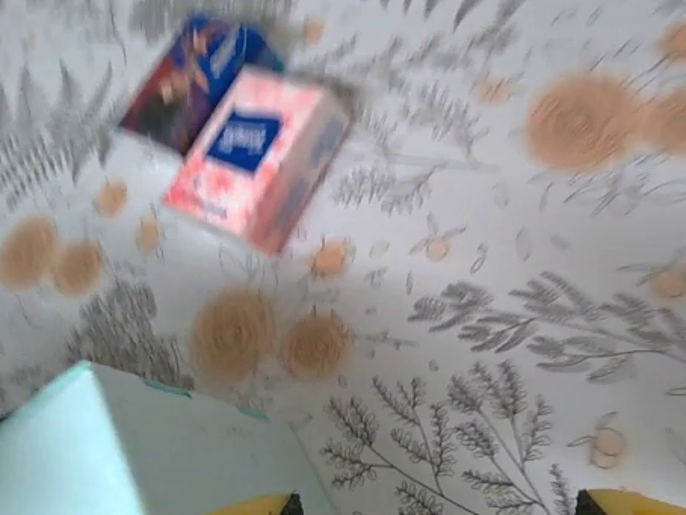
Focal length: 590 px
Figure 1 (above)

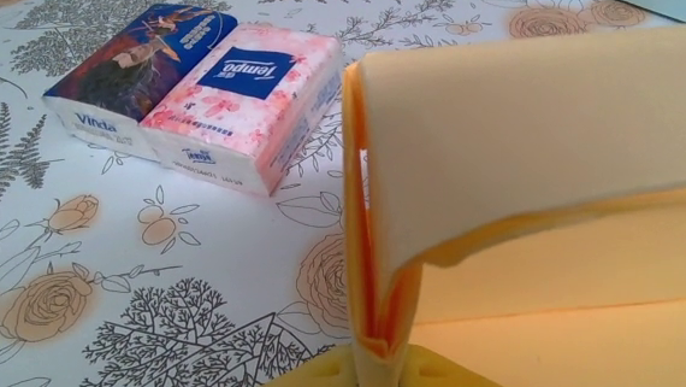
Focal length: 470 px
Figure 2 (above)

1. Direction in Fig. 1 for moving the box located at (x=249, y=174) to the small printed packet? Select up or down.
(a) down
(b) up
(b) up
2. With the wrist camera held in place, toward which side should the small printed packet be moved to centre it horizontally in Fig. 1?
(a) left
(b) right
(b) right
